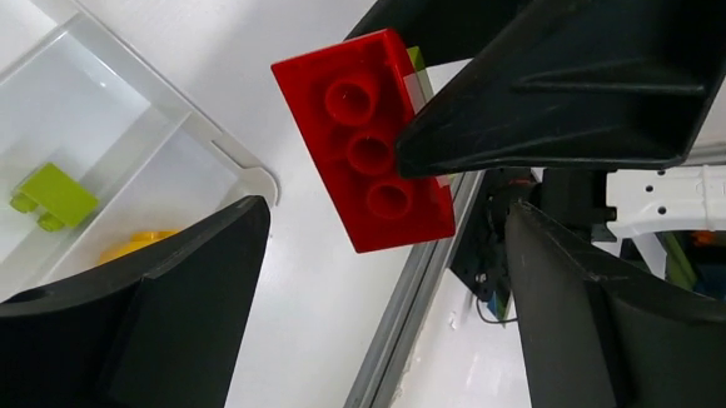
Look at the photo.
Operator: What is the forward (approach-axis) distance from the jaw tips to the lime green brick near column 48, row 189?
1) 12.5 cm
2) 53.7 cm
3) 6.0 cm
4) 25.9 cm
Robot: 3) 6.0 cm
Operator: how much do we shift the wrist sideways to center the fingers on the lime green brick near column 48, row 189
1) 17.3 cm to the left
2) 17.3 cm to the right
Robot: 1) 17.3 cm to the left
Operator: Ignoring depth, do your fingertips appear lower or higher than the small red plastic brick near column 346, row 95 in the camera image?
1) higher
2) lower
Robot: 2) lower
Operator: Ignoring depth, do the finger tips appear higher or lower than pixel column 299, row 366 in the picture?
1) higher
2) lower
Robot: 1) higher
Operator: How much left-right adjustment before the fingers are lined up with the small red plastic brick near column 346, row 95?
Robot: 0.8 cm to the left
